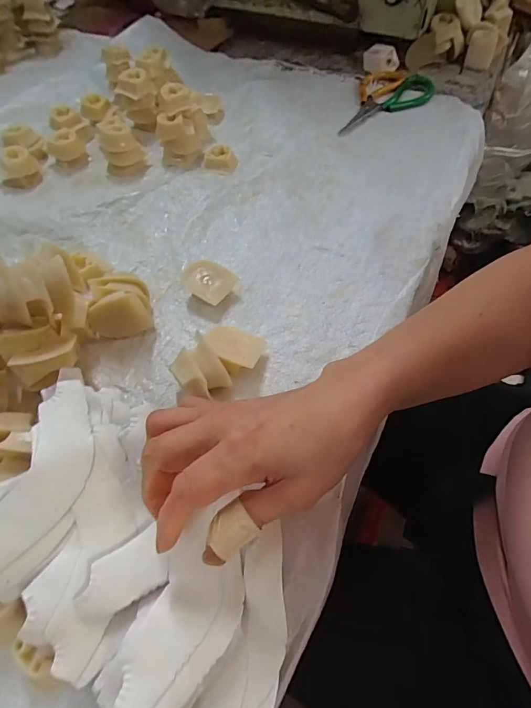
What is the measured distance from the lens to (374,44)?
63.6 cm

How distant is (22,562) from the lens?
0.22 meters

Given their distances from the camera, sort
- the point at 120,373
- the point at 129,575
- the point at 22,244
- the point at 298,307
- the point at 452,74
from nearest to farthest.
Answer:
the point at 129,575
the point at 120,373
the point at 298,307
the point at 22,244
the point at 452,74

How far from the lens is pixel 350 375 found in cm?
23.5

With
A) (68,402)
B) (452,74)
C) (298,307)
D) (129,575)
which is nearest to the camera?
(129,575)

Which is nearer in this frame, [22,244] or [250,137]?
[22,244]

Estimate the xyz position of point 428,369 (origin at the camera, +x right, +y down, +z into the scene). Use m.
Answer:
(0.097, 0.009, 0.240)

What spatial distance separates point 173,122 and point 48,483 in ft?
1.36

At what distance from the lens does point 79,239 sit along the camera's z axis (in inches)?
16.41

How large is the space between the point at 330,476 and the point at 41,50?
90.3cm

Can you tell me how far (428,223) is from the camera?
0.43 metres

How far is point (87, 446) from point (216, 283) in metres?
0.18

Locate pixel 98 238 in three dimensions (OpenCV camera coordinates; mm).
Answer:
(-174, -120, 419)

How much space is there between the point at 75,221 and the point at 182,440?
327 mm

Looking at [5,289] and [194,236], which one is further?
[194,236]

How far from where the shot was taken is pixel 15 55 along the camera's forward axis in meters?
0.69

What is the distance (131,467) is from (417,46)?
74.7 cm

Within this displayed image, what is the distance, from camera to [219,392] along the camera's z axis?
312 mm

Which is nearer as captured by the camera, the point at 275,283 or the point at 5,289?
the point at 5,289

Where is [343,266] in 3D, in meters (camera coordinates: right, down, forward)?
(0.076, -0.085, 0.393)

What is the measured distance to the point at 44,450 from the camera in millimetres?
237

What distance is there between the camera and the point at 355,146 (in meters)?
0.51

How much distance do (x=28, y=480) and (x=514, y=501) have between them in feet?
1.01
